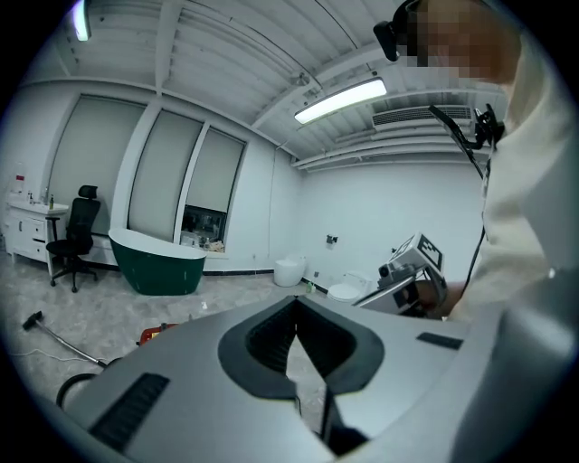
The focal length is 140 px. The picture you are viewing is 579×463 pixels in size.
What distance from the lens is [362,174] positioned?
2198mm

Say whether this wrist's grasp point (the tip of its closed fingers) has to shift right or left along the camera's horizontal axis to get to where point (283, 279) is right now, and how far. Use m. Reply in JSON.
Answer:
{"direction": "left", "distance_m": 0.180}

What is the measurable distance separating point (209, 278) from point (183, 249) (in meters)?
0.663

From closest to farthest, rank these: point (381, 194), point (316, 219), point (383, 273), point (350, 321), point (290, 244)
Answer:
point (350, 321), point (383, 273), point (381, 194), point (316, 219), point (290, 244)

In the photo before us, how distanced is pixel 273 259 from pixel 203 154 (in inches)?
98.18

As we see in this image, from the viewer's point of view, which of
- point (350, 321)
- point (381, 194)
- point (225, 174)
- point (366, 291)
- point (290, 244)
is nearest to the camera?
point (350, 321)

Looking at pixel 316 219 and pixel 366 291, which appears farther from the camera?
pixel 316 219

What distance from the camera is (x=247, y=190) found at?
7.840 ft

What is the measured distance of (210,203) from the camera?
2.163m

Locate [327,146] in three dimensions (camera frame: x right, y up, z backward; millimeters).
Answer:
(711, 1728, -2497)

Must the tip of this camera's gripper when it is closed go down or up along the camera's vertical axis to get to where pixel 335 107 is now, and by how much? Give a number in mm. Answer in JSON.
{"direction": "up", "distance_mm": 1503}

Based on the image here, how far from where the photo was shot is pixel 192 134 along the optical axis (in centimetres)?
167.3

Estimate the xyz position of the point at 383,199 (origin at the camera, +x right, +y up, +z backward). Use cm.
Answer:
(142.8, 50.8, -192.0)

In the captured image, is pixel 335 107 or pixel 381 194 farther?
pixel 381 194

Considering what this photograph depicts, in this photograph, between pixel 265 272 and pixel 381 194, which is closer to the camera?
pixel 381 194

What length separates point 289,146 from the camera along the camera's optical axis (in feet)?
8.594

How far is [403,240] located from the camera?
164.3 cm

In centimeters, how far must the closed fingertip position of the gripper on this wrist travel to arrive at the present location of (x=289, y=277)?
243.5

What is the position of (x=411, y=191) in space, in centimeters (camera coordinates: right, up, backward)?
(175.6, 59.8, -162.4)

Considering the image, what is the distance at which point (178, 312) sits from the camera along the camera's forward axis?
1069 mm

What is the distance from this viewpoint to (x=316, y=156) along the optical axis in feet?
7.857

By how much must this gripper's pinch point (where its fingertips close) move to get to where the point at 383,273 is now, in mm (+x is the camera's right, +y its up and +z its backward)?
(147, -19, -96)

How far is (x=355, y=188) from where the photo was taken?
89.59 inches

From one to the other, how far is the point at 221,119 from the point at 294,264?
2.938 metres

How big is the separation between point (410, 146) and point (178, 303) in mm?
3573

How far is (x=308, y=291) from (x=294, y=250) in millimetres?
996

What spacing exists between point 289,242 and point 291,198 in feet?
3.373
